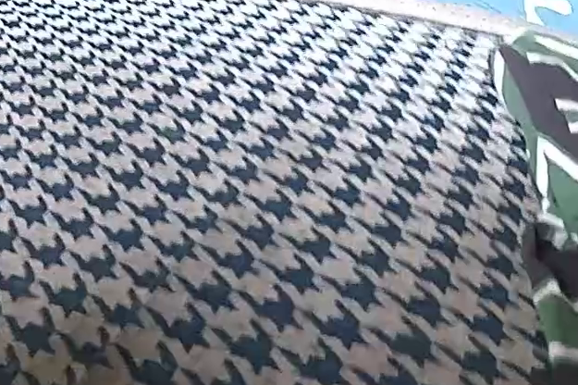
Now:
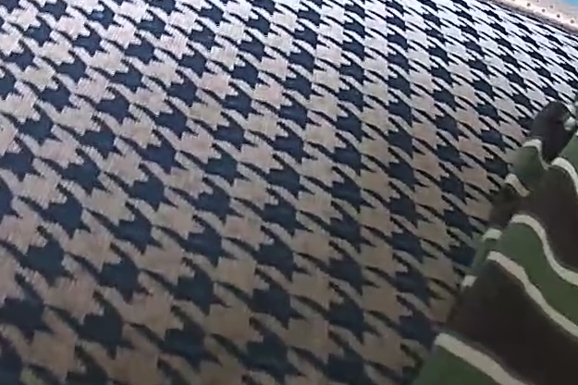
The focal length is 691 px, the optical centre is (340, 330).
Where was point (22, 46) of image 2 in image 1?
[370, 142]
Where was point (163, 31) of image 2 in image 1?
[487, 137]
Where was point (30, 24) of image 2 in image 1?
[372, 124]
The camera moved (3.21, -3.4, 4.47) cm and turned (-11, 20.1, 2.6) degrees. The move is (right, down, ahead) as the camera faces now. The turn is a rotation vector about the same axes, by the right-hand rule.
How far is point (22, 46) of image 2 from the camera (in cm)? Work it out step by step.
In image 1: (370, 142)
Lens distortion: too large to triangulate
Depth by eye ≈ 25.8 cm
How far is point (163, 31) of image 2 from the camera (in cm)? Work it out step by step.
In image 1: (487, 137)
Lens distortion: too large to triangulate
Depth by eye ≈ 29.2 cm
